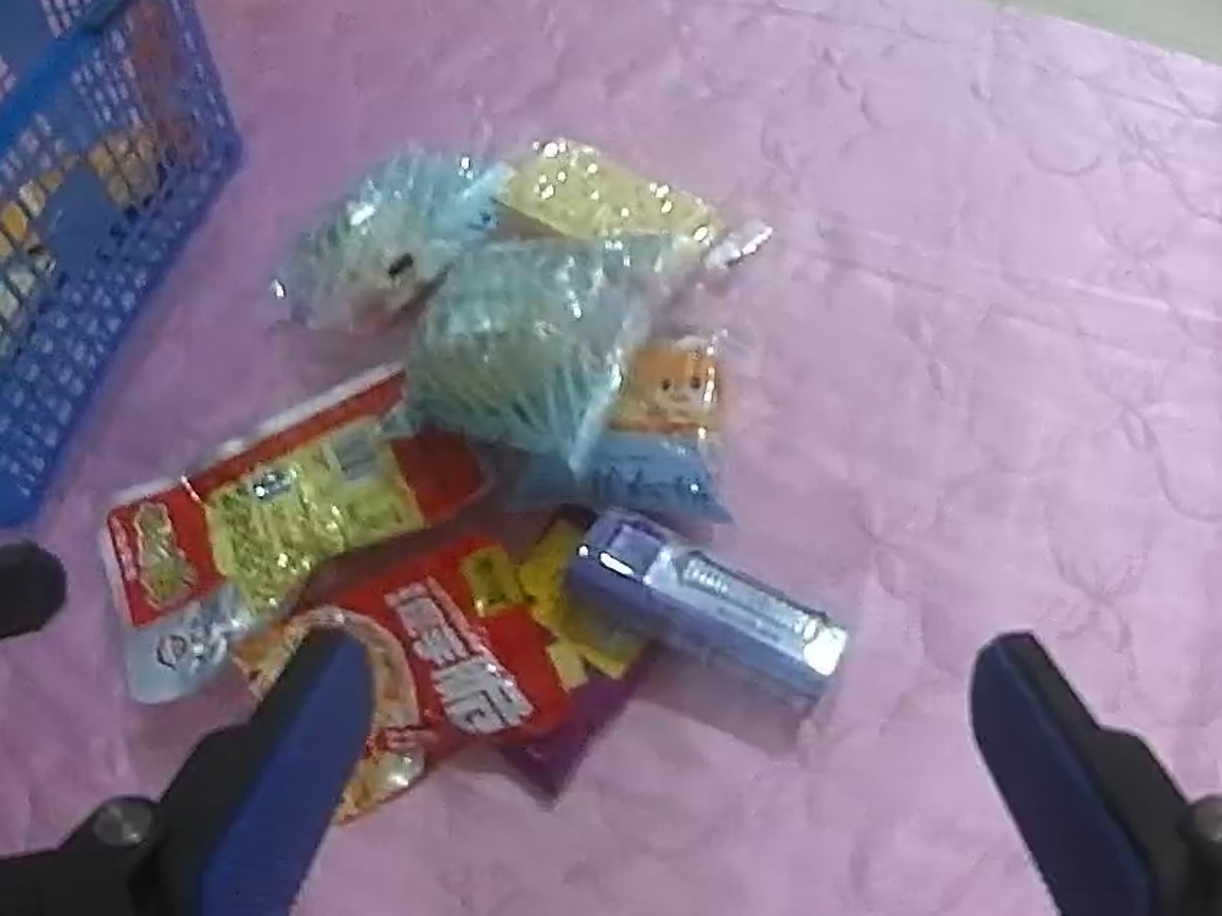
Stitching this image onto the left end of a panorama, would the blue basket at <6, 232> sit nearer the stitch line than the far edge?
no

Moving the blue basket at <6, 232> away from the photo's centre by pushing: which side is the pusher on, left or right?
right

